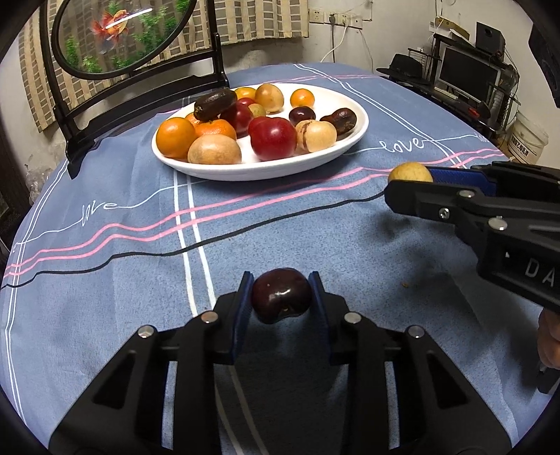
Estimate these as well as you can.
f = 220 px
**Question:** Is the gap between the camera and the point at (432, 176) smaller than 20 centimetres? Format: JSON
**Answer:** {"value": true}

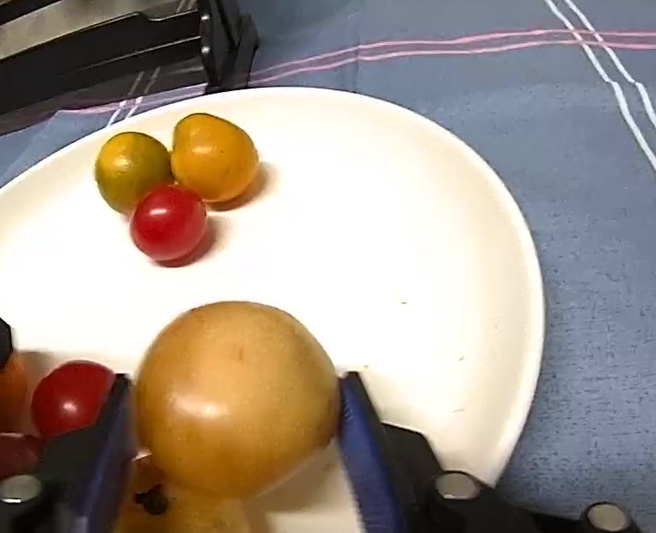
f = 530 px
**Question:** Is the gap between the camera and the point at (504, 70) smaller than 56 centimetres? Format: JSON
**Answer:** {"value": true}

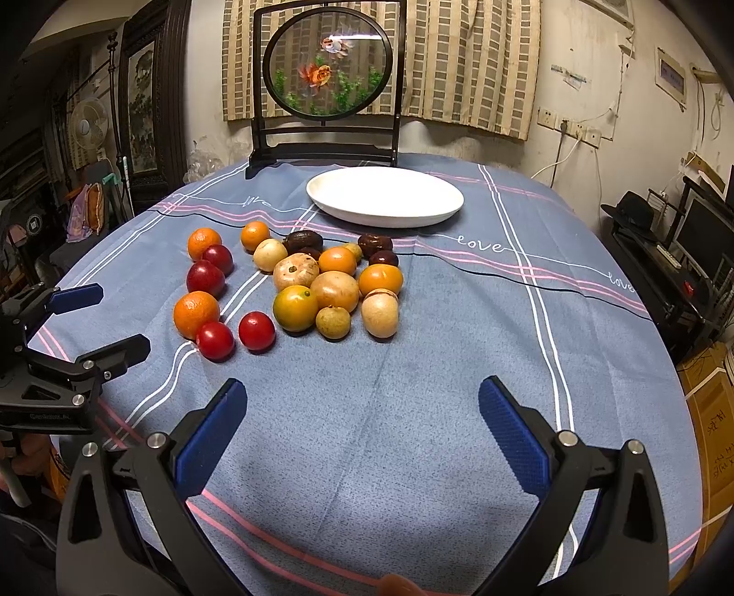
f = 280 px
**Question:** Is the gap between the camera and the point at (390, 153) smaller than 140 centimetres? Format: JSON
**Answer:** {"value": true}

